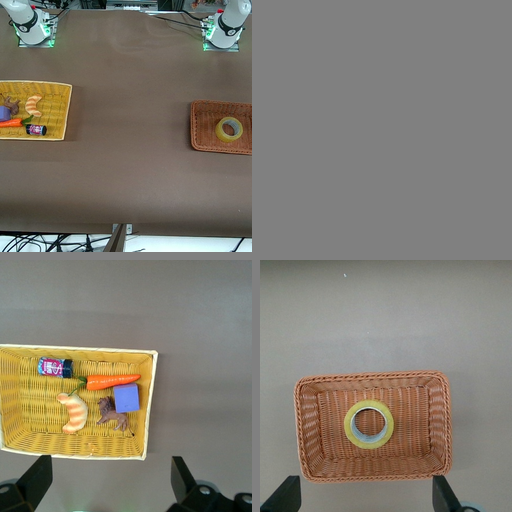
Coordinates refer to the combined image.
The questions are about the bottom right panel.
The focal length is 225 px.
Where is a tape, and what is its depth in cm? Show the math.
Location: (368, 424)
Endpoints: (343, 424), (393, 424)
Size in the image = 393 - 343 = 50 px
True size ≈ 11.6 cm
Depth = focal length · true size / size in the image = 225 · 11.6 / 50 = 52.2 cm
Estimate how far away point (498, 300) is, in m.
0.544
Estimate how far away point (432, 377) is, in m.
0.510
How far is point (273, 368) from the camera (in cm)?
55.7
